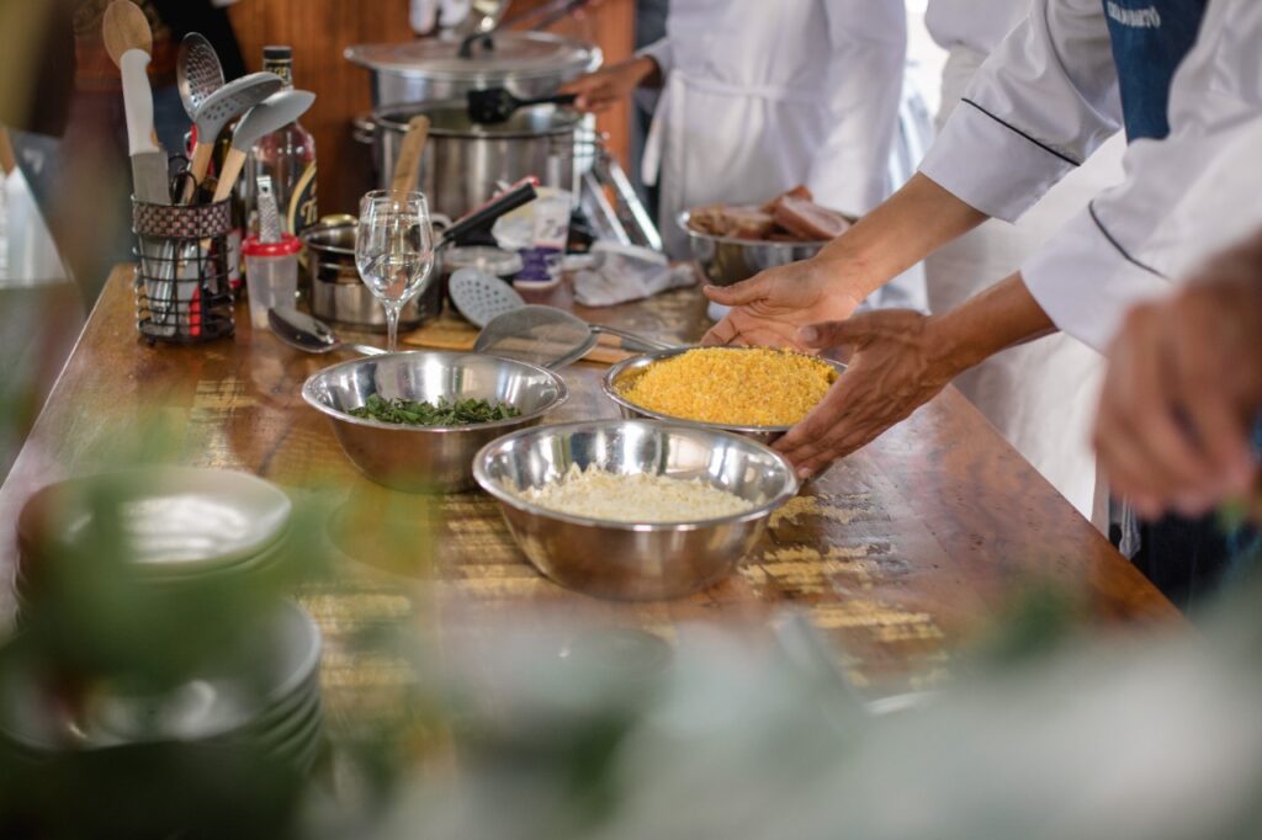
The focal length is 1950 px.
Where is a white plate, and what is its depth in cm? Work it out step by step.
Position in the image: (166, 515)
Opposite edges: (22, 512), (287, 517)
Span in the image = √((287 − 22)² + (517 − 512)²) = 265 px
Actual span ≈ 19.0 cm
Depth = focal length × actual span ÷ span in the image = 1950 × 19.0 ÷ 265 = 139.8 cm
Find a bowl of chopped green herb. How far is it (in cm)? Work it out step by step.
Position in the image: (429, 411)
Opposite edges: (308, 404), (566, 399)
Span in the image = √((566 − 308)² + (404 − 399)²) = 258 px
Actual span ≈ 26.0 cm
Depth = focal length × actual span ÷ span in the image = 1950 × 26.0 ÷ 258 = 196.5 cm
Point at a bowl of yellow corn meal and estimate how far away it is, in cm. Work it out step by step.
Position in the image: (724, 387)
Opposite edges: (605, 384), (830, 387)
Span in the image = √((830 − 605)² + (387 − 384)²) = 225 px
Actual span ≈ 23.5 cm
Depth = focal length × actual span ÷ span in the image = 1950 × 23.5 ÷ 225 = 203.7 cm
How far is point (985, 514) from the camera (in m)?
1.958
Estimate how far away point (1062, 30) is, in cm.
222.0
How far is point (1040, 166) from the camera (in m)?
2.281
